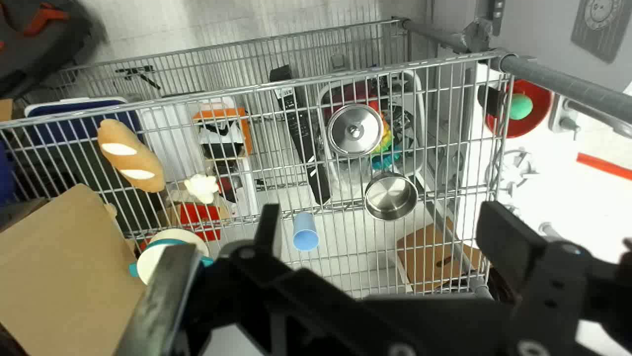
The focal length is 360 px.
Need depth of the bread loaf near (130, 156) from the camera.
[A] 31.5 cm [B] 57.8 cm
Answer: [B]
